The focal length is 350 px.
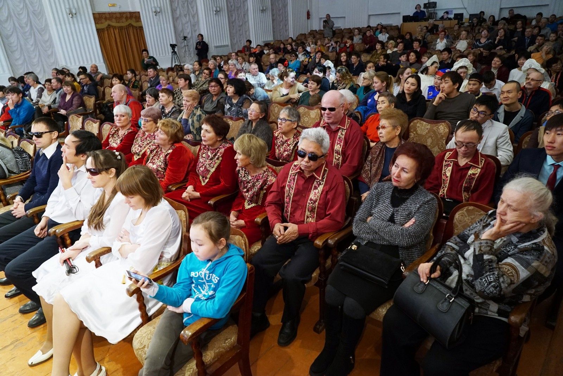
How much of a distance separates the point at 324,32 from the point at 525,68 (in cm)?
1003

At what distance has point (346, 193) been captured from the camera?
2.36 meters

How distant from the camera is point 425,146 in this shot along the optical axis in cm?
201

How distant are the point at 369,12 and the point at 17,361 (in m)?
16.5

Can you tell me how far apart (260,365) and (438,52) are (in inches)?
332

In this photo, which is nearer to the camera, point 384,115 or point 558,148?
point 558,148

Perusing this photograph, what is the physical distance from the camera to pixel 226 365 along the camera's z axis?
1.67 metres

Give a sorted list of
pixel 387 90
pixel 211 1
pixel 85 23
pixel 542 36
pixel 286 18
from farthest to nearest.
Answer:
1. pixel 286 18
2. pixel 211 1
3. pixel 85 23
4. pixel 542 36
5. pixel 387 90

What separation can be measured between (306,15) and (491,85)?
45.8ft

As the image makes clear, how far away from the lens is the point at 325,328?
6.66ft

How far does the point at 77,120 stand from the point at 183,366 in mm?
4922

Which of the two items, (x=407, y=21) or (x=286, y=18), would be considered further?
(x=286, y=18)

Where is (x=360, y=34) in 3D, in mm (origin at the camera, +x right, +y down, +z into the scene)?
(2989, -5779, 13094)

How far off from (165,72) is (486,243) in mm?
9452

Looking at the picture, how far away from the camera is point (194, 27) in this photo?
42.8ft

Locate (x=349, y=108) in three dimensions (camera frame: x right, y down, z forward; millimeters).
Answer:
(791, -920, 4039)

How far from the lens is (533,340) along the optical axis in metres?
2.05

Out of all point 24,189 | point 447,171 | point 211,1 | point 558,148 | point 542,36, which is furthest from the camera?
point 211,1

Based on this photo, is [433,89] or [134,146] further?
[433,89]

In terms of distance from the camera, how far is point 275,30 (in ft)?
51.1

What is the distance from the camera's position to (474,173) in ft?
7.82

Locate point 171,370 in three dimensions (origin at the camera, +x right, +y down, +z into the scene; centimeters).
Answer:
(-49, 81, 155)

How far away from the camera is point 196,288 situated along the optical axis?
1723 mm
